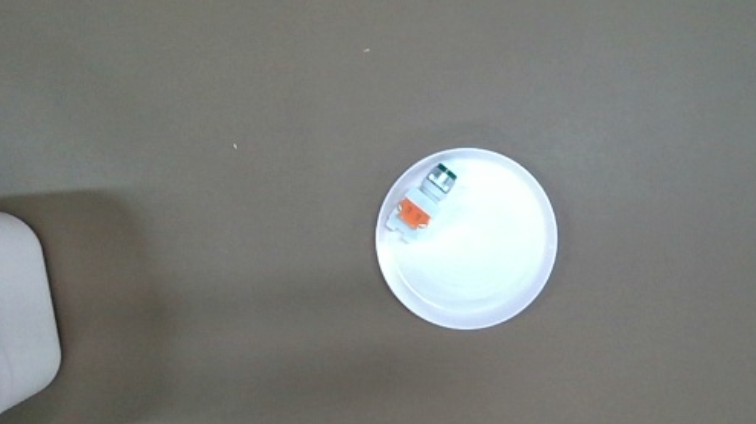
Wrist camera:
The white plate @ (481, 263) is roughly 18.4 centimetres across.
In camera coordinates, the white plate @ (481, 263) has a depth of 61.9 centimetres.
